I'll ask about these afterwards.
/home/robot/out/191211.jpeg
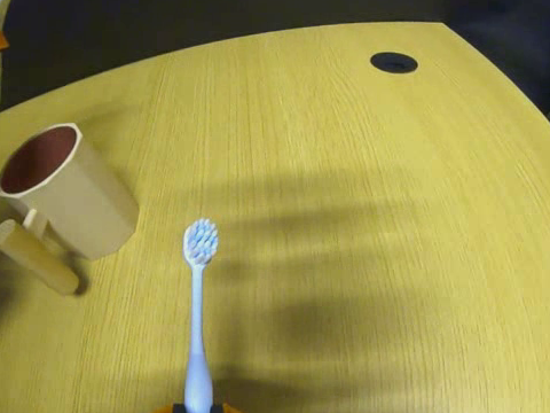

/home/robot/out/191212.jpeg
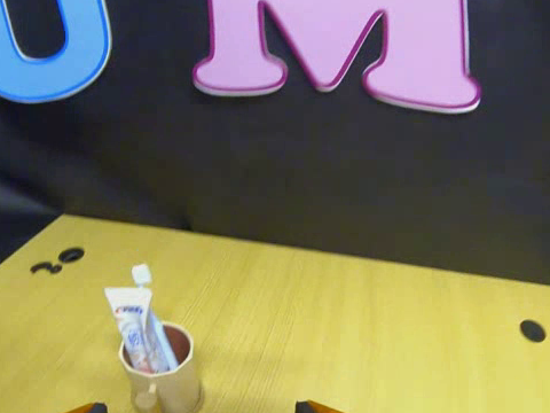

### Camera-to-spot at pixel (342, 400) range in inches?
15.0

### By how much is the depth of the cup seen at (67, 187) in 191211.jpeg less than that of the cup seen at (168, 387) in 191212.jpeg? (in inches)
3.2

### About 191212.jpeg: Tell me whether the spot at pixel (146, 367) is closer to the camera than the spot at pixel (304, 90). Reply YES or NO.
YES

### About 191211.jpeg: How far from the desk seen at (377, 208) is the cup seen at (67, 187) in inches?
8.7

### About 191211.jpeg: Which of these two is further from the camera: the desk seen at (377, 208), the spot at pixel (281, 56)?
spot at pixel (281, 56)

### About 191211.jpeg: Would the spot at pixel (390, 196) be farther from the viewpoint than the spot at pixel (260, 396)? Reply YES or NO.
YES

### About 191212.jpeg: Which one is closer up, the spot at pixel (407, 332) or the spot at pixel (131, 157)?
spot at pixel (407, 332)

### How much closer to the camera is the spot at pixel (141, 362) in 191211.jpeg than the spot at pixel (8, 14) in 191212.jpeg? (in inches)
5.9

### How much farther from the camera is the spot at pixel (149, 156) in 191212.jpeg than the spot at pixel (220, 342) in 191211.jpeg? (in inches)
12.8

